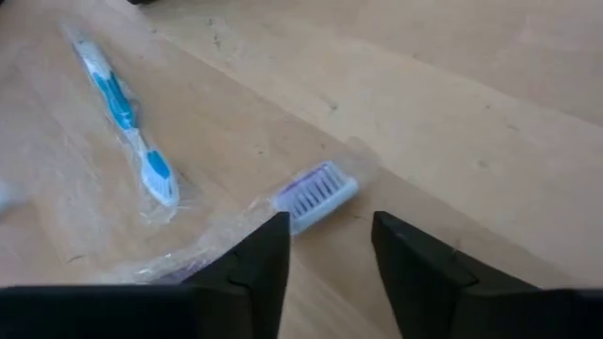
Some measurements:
Need depth of the purple-bristled toothbrush at pixel [316, 191] from the camera. Use m.
Answer: 0.115 meters
So how far is the blue-and-white toothbrush at pixel [127, 119] from the purple-bristled toothbrush at pixel [316, 191] in m?
Answer: 0.121 meters
0.4 meters: is the blue-and-white toothbrush at pixel [127, 119] farther than that from the camera? Return a boolean.
Answer: false
Distance, point [329, 299] to point [328, 83] in m?
Answer: 0.087 meters
What distance is point [114, 97] from the camera at in m?
Answer: 0.177 meters
